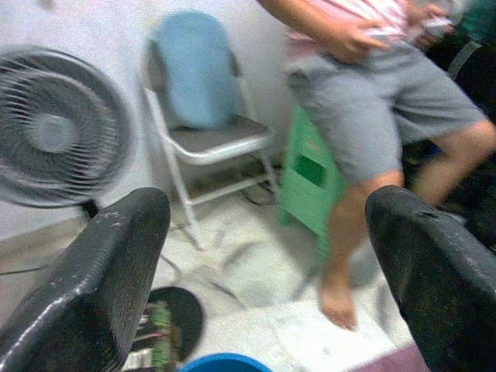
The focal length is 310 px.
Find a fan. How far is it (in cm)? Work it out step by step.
Pixel: (66, 127)
Edge pixels: (65, 53), (65, 205)
Span in pixels = 205 - 53 = 152 px
Real span ≈ 25.6 cm
Depth = focal length * real span / span in pixels = 310 * 25.6 / 152 = 52.2 cm
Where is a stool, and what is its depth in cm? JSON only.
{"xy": [314, 184], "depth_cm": 106.6}
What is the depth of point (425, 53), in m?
1.047
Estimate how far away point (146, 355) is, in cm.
74.1
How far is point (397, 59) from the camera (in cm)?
82.2
